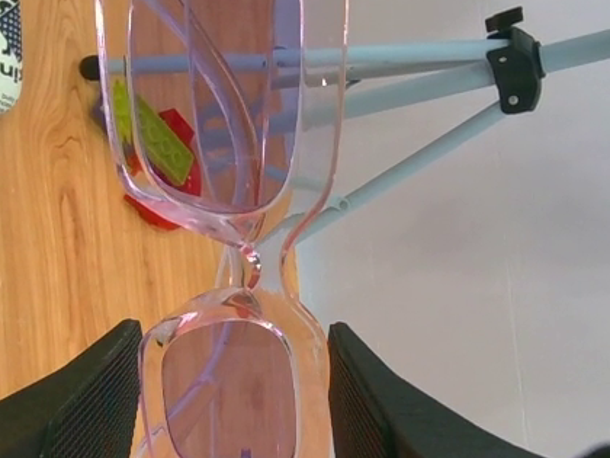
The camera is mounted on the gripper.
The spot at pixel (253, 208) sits 12.3cm from the camera.
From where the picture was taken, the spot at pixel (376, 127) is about 74.2cm away.
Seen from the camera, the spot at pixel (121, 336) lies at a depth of 12.7cm.
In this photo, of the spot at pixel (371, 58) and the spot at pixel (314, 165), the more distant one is the spot at pixel (371, 58).
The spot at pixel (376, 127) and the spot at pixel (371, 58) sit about 29.4cm from each other.
